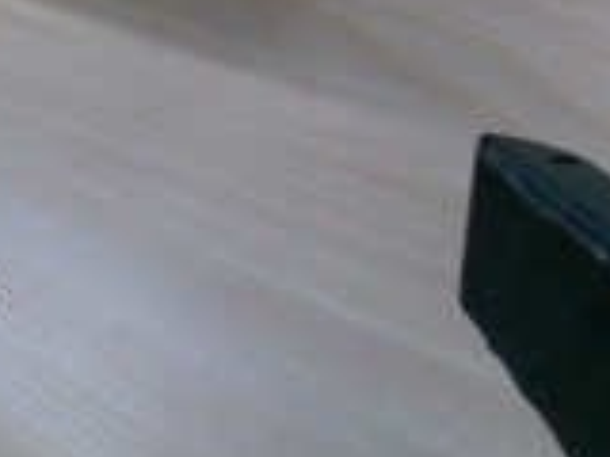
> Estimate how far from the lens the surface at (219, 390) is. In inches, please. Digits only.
6.2
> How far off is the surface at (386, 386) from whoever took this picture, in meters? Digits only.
0.158
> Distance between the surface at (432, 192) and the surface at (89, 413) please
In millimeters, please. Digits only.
82
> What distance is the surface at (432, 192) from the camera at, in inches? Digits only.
7.0
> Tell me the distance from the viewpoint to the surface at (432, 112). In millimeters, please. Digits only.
190
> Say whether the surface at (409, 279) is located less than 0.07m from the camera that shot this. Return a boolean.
False
